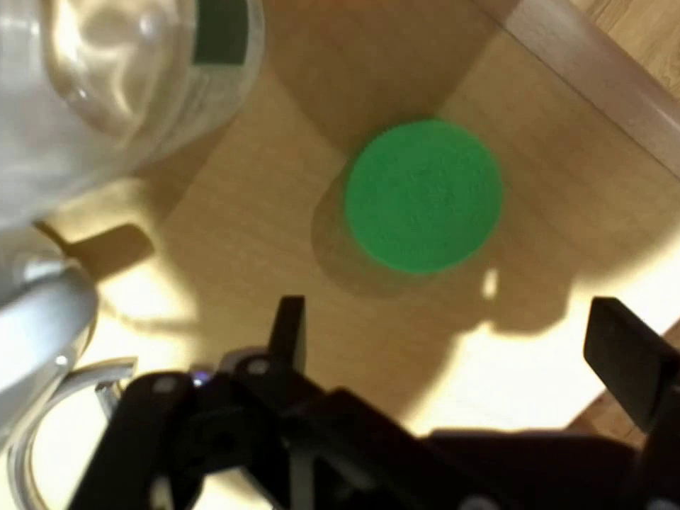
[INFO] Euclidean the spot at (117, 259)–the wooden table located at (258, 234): 2.3 inches
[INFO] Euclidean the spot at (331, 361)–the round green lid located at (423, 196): 3.5 inches
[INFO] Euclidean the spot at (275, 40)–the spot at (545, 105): 4.1 inches
